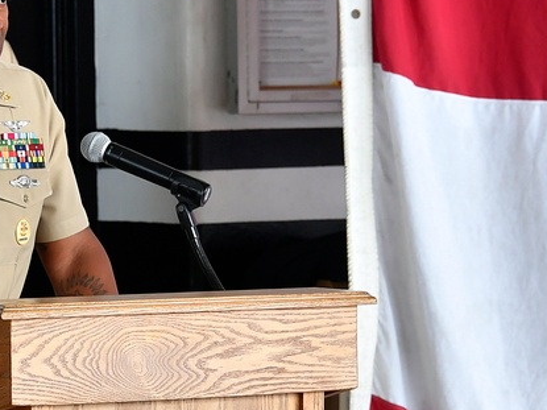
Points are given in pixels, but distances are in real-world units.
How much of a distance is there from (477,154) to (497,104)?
10 centimetres

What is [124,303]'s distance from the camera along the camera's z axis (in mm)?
3951

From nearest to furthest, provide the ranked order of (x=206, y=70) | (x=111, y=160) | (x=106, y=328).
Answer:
1. (x=106, y=328)
2. (x=111, y=160)
3. (x=206, y=70)

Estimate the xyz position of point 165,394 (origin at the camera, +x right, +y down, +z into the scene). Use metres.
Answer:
(-0.15, 0.26, 4.01)

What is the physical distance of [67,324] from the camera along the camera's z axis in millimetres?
3885

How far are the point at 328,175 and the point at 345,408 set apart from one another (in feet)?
3.52

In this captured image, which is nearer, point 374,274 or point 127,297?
point 127,297

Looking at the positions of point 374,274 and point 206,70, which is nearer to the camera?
point 374,274

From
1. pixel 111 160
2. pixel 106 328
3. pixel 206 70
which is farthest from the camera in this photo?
pixel 206 70

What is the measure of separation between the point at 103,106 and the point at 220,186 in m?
0.45

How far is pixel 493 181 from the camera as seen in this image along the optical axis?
550 centimetres

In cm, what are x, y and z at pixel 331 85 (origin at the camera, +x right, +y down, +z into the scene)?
(15, -31, 752)

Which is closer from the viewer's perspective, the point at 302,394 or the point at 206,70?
the point at 302,394

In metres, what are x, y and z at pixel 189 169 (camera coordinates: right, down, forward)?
(-0.21, -0.09, 7.34)

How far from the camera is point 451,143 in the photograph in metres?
5.51

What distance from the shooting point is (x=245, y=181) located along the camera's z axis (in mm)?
7412

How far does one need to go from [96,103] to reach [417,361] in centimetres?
226

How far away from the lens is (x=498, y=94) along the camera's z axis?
18.1 ft

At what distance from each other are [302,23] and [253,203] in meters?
0.47

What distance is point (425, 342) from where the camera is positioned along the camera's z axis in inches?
217

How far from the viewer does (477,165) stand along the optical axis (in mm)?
5508

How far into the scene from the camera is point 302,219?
752cm

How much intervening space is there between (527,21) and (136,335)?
5.80ft
